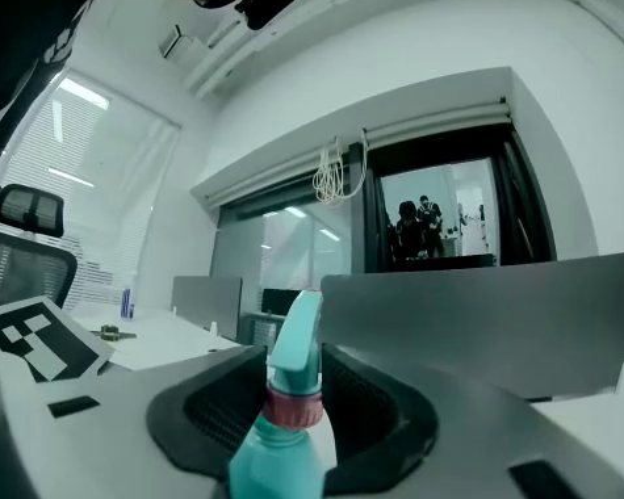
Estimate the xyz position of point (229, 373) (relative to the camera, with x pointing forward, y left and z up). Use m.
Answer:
(0.067, 0.032, -0.049)

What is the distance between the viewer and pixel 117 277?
1.004m

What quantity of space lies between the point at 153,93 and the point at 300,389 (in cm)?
222.0

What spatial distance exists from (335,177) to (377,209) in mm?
258

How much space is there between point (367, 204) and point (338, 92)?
1.877ft

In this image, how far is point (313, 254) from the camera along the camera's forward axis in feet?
4.555

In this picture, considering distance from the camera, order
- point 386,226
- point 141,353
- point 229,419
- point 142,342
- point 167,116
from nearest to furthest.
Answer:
point 229,419, point 141,353, point 142,342, point 386,226, point 167,116

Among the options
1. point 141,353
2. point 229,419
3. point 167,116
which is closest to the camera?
point 229,419

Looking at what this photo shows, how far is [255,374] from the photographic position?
0.281 ft

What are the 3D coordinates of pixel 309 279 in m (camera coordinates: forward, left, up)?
(1.389, 0.017, -0.209)

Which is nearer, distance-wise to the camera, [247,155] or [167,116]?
[247,155]

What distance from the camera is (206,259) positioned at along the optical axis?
5.317 feet

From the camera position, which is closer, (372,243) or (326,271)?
(372,243)

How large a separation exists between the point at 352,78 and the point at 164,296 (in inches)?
73.31

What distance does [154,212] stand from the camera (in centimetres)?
124.3

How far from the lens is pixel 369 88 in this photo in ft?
2.392

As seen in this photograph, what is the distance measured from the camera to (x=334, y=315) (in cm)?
45.1

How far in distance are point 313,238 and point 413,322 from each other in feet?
3.565

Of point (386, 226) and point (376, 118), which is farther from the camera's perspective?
point (386, 226)

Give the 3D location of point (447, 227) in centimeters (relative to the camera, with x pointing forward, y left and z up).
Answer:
(100.1, -75.2, 11.9)

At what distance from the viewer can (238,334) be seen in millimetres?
667

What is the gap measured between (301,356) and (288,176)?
1153 mm

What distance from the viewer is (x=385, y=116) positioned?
790 mm
